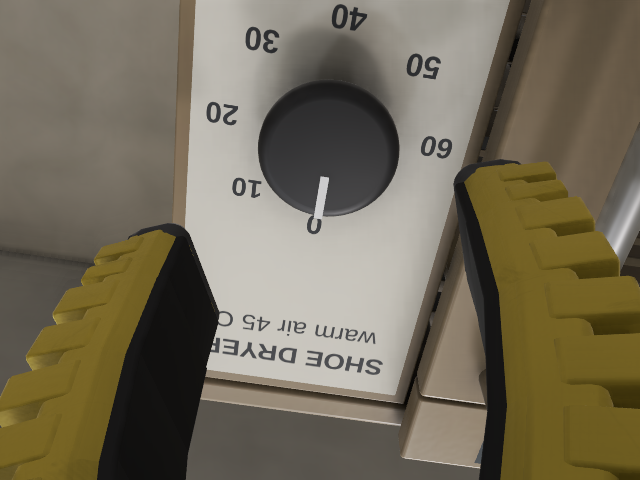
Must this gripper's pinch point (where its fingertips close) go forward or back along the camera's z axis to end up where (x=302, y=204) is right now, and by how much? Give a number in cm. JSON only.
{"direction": "forward", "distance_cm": 4.6}

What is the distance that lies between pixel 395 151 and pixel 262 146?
0.127 ft

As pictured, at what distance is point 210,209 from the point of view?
0.214 meters

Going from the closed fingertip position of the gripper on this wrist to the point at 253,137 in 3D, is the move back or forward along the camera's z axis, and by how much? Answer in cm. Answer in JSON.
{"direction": "forward", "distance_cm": 6.0}

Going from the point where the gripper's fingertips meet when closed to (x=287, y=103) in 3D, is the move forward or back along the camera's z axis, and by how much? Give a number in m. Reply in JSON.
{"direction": "forward", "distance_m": 0.032}

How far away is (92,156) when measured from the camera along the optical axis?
282.2 cm

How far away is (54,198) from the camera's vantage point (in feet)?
9.635

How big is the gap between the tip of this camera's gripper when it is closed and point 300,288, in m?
0.091

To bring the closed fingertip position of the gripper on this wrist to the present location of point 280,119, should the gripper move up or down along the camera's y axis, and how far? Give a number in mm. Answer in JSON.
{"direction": "up", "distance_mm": 38}

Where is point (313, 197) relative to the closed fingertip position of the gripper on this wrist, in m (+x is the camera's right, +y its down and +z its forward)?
(-0.004, -0.017, 0.045)

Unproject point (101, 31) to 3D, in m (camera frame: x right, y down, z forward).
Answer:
(-0.904, -0.862, 2.540)

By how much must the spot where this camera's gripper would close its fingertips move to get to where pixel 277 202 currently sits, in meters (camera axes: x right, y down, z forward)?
(-0.017, -0.017, 0.071)

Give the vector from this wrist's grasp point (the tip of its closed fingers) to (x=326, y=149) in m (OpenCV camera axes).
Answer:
(0.000, -0.031, 0.037)

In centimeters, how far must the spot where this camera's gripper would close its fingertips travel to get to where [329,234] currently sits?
7.7

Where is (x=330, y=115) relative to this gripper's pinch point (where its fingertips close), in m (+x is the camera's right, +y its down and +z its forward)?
(0.001, -0.039, 0.032)

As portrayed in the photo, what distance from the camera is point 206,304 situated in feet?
0.472

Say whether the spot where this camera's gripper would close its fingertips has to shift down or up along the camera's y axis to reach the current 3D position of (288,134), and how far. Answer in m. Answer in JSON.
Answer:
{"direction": "up", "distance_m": 0.035}

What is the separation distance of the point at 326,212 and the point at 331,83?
1.54 inches

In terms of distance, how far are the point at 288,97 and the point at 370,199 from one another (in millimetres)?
39

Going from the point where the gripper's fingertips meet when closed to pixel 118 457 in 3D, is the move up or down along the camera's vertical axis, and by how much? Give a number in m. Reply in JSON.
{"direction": "down", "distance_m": 0.025}
